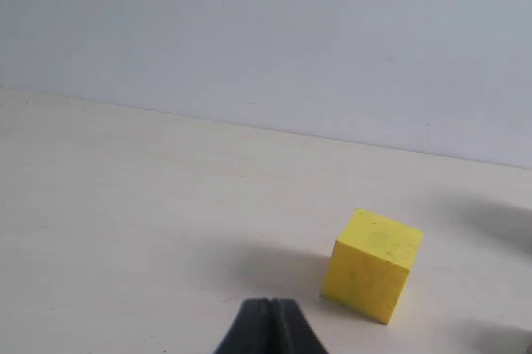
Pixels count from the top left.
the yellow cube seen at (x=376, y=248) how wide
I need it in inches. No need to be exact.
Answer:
2 inches
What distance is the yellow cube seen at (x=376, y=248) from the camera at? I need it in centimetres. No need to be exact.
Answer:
37 centimetres
